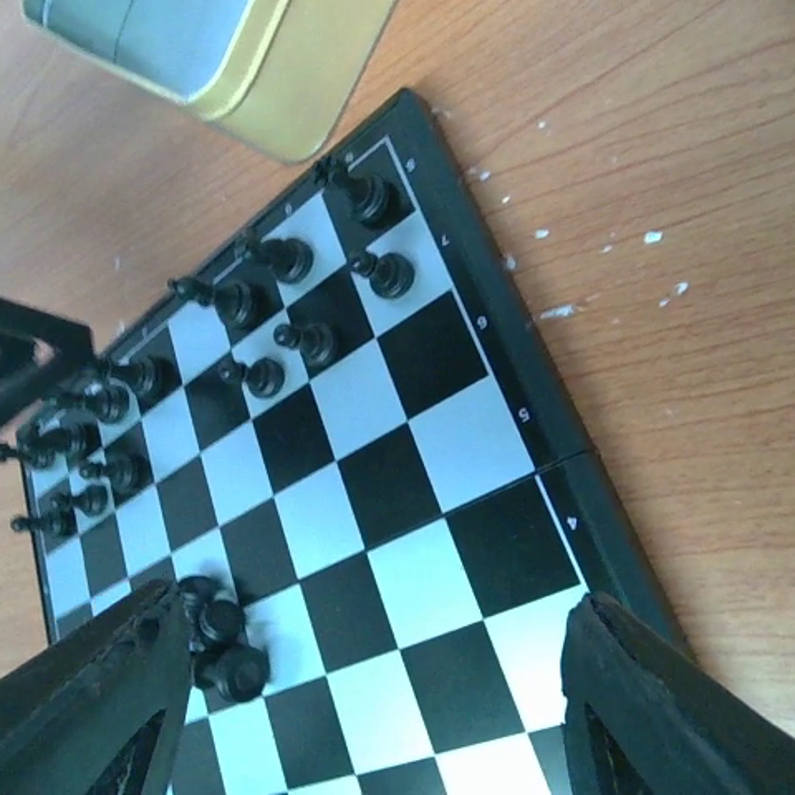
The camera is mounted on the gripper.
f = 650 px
please estimate depth for the board
Give it in mm. No need to be exact.
The board sits about 206 mm away.
So how far is the small black pawn @ [391, 274] from the board @ [409, 514], in mm? No need to be exact.
Looks like 77 mm.
For my lab report, what is the width of the small black pawn @ [391, 274], in mm? No need to be exact.
Close to 13 mm.
